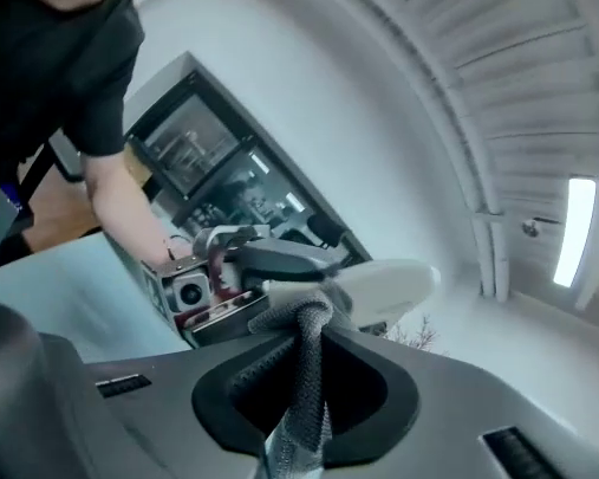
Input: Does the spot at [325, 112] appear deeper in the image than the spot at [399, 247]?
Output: no
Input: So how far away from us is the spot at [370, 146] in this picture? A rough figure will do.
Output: ~1.6 metres
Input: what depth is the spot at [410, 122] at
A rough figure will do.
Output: ~1.6 metres
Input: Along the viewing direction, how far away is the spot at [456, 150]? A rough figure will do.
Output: ~1.2 metres
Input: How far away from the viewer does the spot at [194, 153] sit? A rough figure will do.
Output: ~1.6 metres
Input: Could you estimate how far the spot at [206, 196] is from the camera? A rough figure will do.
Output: ~1.7 metres
